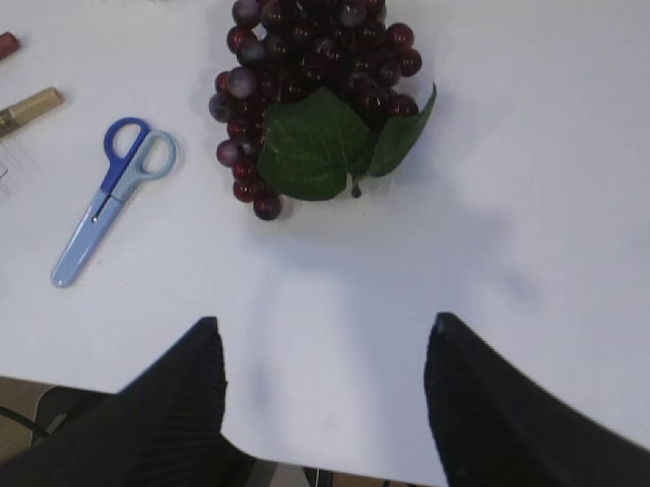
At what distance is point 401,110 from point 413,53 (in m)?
0.062

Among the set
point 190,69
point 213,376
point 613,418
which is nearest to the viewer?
point 213,376

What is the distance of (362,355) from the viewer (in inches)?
12.67

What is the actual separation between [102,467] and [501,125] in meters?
0.326

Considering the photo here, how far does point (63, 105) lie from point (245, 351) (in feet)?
0.707

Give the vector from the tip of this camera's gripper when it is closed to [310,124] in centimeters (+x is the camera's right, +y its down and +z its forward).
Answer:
(-0.8, -8.2, 16.0)

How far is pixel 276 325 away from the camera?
0.327 metres

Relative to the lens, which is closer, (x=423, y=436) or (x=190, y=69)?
(x=423, y=436)

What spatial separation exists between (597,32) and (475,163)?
125mm

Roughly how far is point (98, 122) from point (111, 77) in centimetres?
3.4

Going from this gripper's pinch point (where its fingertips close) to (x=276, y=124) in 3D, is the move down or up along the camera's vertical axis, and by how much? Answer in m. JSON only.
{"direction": "up", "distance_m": 0.084}

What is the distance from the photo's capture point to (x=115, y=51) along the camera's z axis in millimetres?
359

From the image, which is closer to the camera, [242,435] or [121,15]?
[242,435]

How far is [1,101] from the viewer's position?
357mm

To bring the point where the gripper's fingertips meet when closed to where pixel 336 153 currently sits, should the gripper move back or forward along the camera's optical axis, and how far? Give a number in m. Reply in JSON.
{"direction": "forward", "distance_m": 0.168}

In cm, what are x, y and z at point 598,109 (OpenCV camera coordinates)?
(18.2, -7.7, 33.7)

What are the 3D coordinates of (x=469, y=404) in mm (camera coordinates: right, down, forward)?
(26, 33, 90)

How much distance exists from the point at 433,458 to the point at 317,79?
24.5 cm

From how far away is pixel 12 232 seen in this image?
343mm

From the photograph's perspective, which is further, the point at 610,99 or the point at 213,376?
the point at 610,99

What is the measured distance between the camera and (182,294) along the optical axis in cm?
33.2

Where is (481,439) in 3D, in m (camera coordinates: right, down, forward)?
(0.026, 0.037, 0.085)

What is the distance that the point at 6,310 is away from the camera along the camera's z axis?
0.335 meters

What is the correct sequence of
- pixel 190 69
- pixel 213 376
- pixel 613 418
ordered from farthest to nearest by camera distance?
pixel 190 69, pixel 613 418, pixel 213 376

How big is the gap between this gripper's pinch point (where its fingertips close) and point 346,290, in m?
0.208

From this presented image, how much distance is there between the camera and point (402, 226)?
1.088ft

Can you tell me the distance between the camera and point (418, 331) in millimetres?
322
